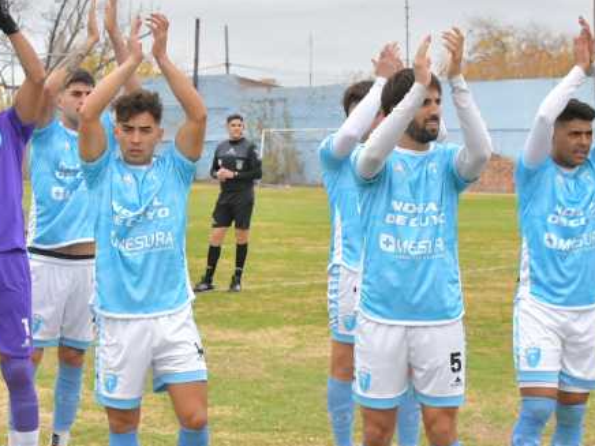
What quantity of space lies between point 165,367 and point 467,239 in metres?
19.9

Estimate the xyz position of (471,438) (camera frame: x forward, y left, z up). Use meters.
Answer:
(8.40, -1.21, -1.50)

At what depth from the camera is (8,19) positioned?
654 cm

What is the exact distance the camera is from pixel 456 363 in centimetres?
593

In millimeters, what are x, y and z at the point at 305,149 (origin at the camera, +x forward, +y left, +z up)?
(63102, -397, 3827)

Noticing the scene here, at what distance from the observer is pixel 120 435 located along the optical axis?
246 inches

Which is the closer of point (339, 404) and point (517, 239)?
point (339, 404)

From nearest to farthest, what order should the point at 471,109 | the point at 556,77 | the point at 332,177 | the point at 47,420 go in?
1. the point at 471,109
2. the point at 332,177
3. the point at 47,420
4. the point at 556,77

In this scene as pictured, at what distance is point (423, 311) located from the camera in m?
5.89

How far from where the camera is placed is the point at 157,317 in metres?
6.18

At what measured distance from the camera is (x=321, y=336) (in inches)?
511

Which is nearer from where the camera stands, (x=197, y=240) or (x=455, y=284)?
(x=455, y=284)

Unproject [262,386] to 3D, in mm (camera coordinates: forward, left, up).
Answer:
(10219, 292, -1379)

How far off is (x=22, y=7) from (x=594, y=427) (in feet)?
216

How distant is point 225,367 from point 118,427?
4.88 meters

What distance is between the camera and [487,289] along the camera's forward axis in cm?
1699

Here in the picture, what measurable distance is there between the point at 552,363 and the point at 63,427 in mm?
3101

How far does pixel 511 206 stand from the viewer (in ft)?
132

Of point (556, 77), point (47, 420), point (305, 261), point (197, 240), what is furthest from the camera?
point (556, 77)

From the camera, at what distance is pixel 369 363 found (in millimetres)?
5961

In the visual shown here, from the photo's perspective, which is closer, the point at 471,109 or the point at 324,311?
the point at 471,109

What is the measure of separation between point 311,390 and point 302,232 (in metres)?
17.6

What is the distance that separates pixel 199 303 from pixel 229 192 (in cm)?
217
